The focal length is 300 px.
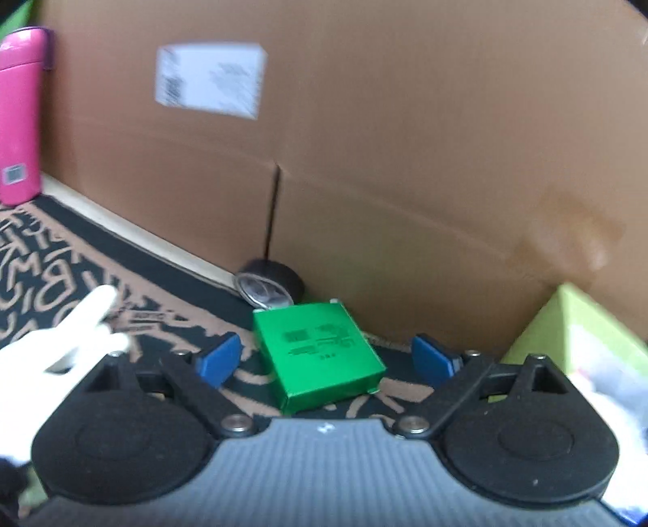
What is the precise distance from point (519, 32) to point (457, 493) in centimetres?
15.3

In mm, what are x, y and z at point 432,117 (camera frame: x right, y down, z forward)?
(45, -60, 116)

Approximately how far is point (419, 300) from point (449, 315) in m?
0.022

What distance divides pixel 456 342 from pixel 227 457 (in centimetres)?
17.5

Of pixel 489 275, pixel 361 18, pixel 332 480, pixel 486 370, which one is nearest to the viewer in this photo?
pixel 332 480

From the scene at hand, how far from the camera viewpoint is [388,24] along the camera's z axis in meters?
0.097

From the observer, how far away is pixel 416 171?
0.431 ft

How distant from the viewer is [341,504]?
0.035 m

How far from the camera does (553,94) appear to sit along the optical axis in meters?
0.092

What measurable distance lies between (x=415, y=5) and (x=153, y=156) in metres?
0.175

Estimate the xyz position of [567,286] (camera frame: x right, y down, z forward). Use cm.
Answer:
(14.8, 1.8, 14.3)

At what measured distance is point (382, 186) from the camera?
5.54 inches

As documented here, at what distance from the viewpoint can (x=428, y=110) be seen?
11.5cm

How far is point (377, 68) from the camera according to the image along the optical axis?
0.111 m

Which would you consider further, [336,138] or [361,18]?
[336,138]

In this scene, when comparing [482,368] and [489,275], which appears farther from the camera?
[489,275]

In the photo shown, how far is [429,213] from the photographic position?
0.141 metres
